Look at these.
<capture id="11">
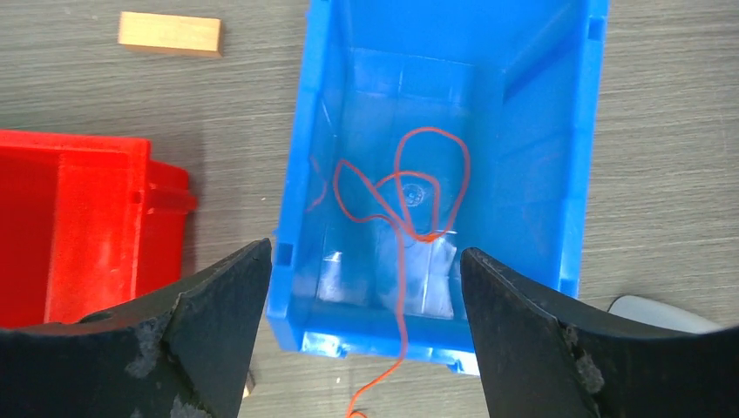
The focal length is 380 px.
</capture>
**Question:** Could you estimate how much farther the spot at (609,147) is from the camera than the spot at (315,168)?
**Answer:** 9.3 centimeters

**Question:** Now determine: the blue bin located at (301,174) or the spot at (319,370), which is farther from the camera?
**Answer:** the spot at (319,370)

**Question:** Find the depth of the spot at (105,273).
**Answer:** 28.9 centimeters

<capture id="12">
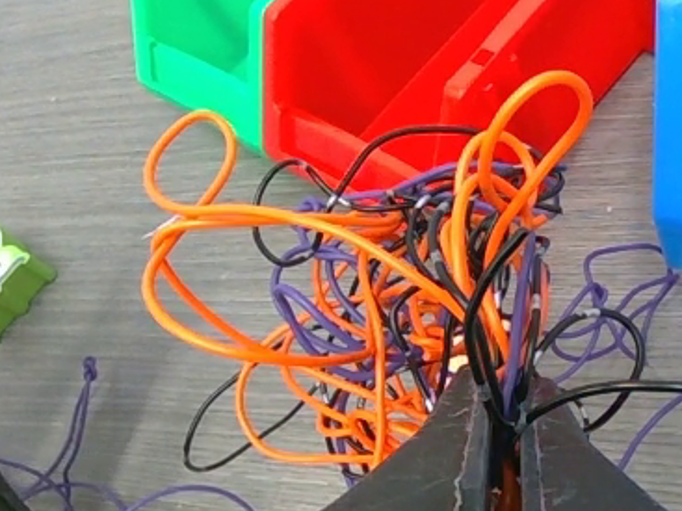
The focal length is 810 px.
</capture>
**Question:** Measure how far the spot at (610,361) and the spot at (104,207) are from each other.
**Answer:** 30.4 centimeters

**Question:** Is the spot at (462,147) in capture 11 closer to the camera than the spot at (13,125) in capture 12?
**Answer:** yes

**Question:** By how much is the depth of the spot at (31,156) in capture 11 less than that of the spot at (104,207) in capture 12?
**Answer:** 23.6 centimeters

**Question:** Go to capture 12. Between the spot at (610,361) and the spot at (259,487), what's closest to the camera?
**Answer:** the spot at (610,361)

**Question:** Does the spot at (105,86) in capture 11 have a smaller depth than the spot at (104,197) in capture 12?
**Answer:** yes

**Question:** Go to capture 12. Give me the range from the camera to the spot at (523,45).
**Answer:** 29.2 centimeters

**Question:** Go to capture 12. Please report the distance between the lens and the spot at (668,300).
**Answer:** 28.1 centimeters

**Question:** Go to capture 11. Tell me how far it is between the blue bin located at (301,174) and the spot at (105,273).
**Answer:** 21.1 centimeters

